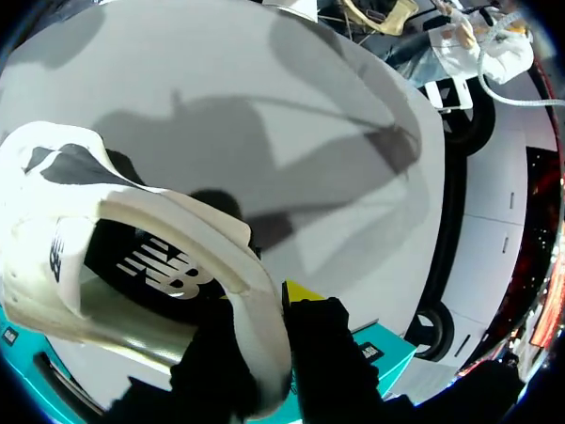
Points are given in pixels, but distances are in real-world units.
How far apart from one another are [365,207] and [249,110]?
0.787 feet

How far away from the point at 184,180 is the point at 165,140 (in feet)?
0.17

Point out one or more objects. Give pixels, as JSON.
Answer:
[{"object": "shoe", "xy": [102, 256]}]

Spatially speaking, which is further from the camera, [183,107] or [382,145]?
[382,145]

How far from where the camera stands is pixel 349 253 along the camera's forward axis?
0.32 m

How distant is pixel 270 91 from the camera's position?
0.747 feet

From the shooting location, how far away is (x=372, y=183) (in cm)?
32.4

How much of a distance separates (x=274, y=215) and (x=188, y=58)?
24.0 centimetres

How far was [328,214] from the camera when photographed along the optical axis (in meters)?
0.29

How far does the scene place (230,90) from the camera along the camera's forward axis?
0.21 meters

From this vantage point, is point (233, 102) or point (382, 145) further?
point (382, 145)

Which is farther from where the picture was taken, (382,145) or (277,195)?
(382,145)

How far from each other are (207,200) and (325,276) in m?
0.22

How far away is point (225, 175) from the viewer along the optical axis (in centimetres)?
22.2

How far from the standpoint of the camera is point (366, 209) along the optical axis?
1.065 feet

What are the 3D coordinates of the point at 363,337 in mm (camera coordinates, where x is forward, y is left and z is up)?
(349, -178, -279)

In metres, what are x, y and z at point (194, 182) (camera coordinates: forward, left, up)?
(0.209, 0.100, 0.033)

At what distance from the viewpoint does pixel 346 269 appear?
0.33 meters
